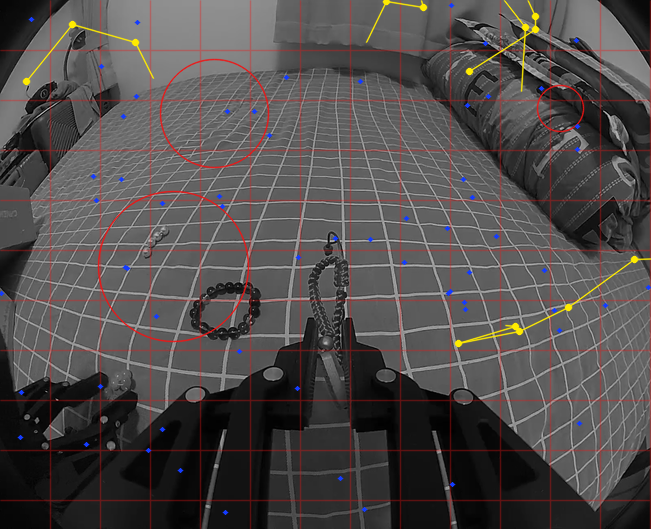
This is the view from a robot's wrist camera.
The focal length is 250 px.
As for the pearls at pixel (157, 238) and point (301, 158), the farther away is point (301, 158).
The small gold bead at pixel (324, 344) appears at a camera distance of 4 in.
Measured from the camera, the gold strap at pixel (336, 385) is 4 in away.
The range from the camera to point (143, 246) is 10 in.
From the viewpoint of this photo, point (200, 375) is 7 in away.
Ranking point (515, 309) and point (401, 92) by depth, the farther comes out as point (401, 92).
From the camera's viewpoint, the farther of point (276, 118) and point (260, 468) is point (276, 118).
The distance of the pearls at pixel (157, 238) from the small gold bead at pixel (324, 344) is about 11 in.
